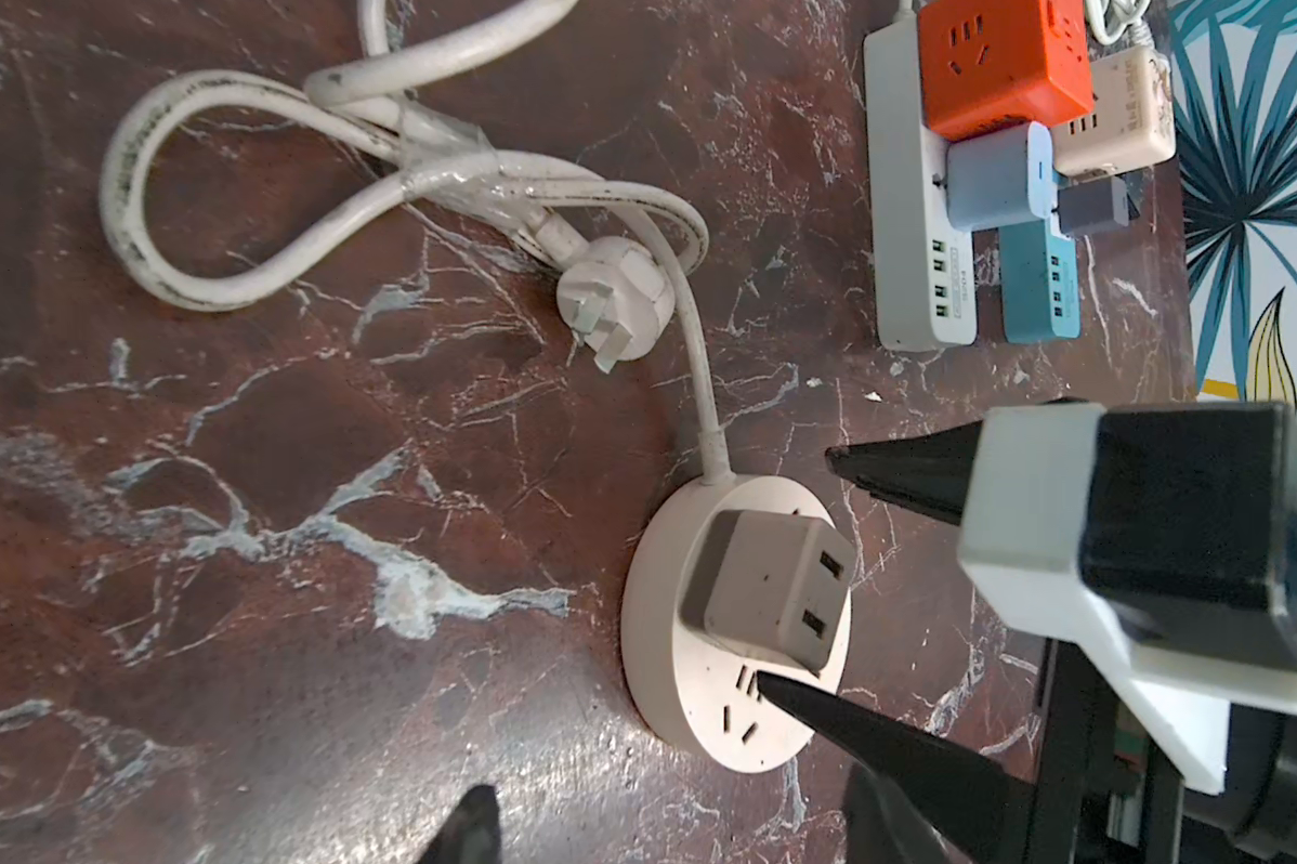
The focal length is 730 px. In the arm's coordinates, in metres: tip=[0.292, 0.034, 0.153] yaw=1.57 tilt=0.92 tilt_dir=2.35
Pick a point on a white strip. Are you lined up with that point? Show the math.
White strip: at (900, 224)
Where the gripper would land if lowered vertically: (331, 650)
Offset right in the image ≈ 0.260 m
Offset up in the image ≈ 0.167 m
Image right, in the arm's axes = (cos(yaw), sin(yaw)) = (cos(1.57), sin(1.57)) = (0.001, 1.000)
Image up, in the arm's axes = (-sin(yaw), cos(yaw)) = (-1.000, 0.001)
Move = offset right · image right + offset up · image up = 0.260 · (0.001, 1.000) + 0.167 · (-1.000, 0.001) = (-0.167, 0.260) m
New position = tip + move = (0.292, 0.034) + (-0.167, 0.260) = (0.125, 0.294) m
Length of the move = √((-0.167)² + 0.260²) = 0.309 m
Lined up (within 0.02 m)? 0.309 ≥ 0.02, so no
